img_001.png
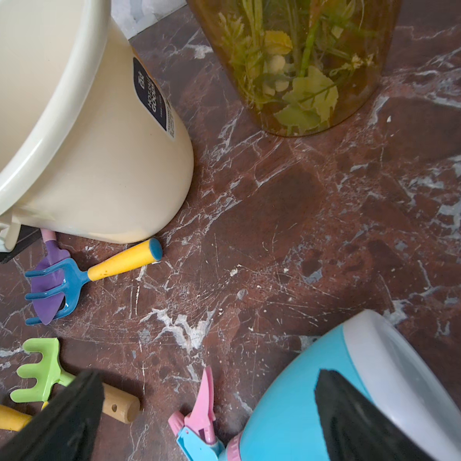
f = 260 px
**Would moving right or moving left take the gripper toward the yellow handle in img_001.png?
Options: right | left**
left

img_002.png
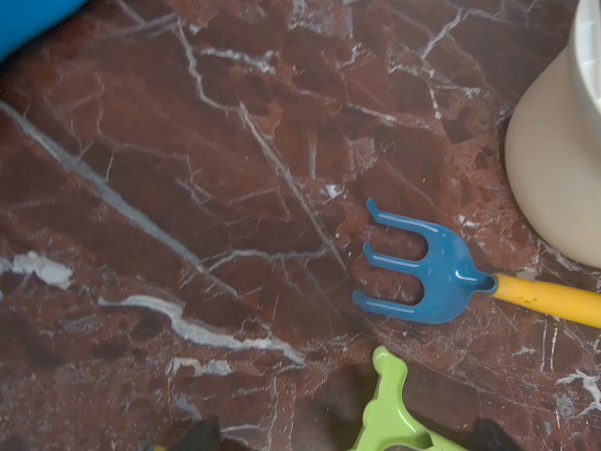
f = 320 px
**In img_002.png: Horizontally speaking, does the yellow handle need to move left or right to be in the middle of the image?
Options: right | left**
left

